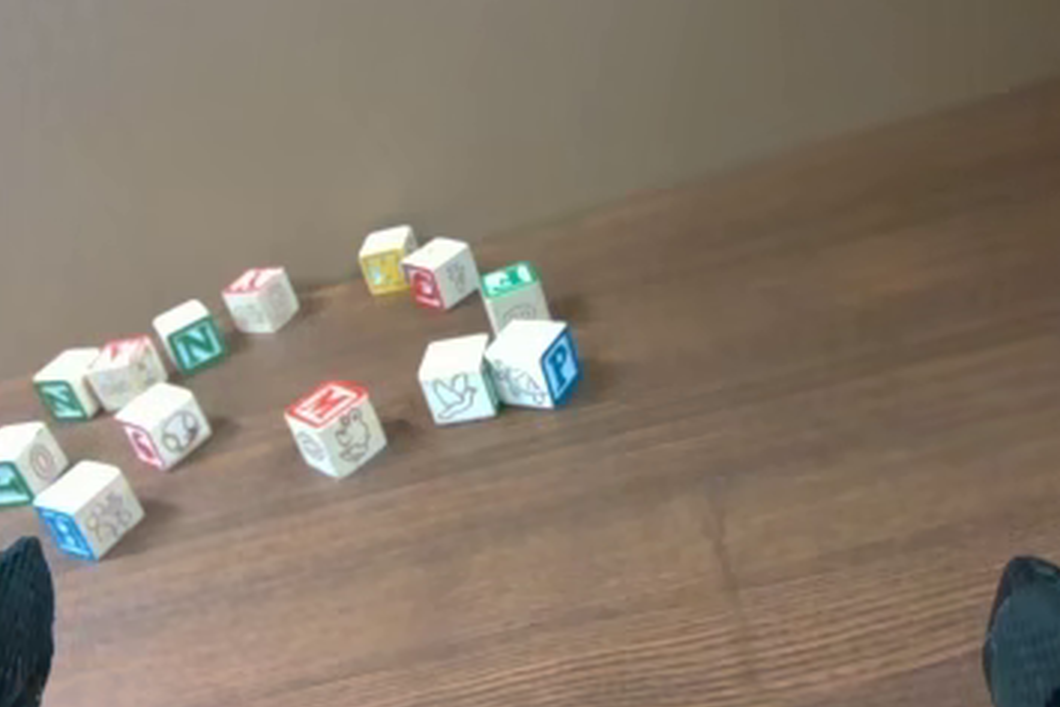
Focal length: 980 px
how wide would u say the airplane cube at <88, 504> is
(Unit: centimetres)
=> 3.9
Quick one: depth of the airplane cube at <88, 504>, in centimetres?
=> 43.3
